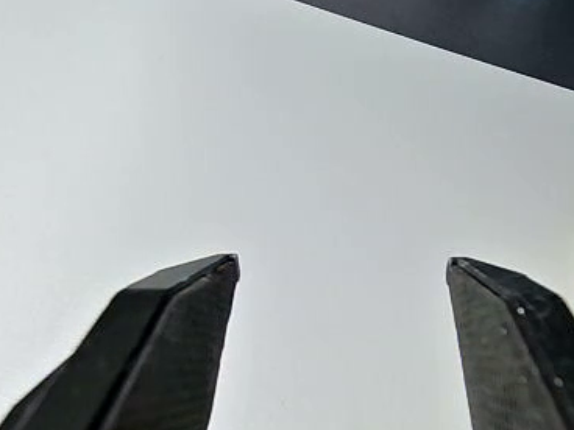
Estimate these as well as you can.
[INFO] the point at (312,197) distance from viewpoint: 0.26 m
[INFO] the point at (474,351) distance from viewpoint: 0.08 m
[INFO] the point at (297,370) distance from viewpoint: 0.19 m
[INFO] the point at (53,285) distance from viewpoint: 0.20 m
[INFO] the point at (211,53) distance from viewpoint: 0.35 m
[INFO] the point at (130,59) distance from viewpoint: 0.32 m
